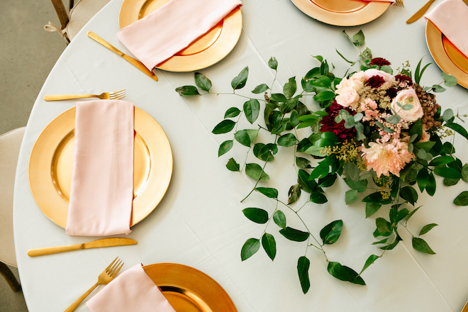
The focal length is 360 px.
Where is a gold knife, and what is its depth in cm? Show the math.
Location: (81, 247)
Endpoints: (28, 252), (135, 241)
Size in the image = √((135 - 28)² + (252 - 241)²) = 108 px
Real size ≈ 23.6 cm
Depth = focal length × real size / size in the image = 360 × 23.6 / 108 = 78.7 cm
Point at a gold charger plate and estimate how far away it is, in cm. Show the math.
Location: (62, 161)
Endpoints: (28, 171), (171, 162)
Size in the image = √((171 - 28)² + (171 - 162)²) = 143 px
Real size ≈ 32.9 cm
Depth = focal length × real size / size in the image = 360 × 32.9 / 143 = 82.8 cm
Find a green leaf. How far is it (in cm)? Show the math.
Location: (344, 273)
Endpoints: (328, 265), (365, 283)
Size in the image = √((365 - 328)² + (283 - 265)²) = 41 px
Real size ≈ 9.2 cm
Depth = focal length × real size / size in the image = 360 × 9.2 / 41 = 80.8 cm
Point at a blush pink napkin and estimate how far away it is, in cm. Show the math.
Location: (101, 169)
Endpoints: (97, 235), (107, 100)
Size in the image = √((107 - 97)² + (235 - 100)²) = 135 px
Real size ≈ 30.8 cm
Depth = focal length × real size / size in the image = 360 × 30.8 / 135 = 82.1 cm
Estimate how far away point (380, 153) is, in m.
0.68
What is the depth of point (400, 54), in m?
1.04
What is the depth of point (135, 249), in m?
0.80
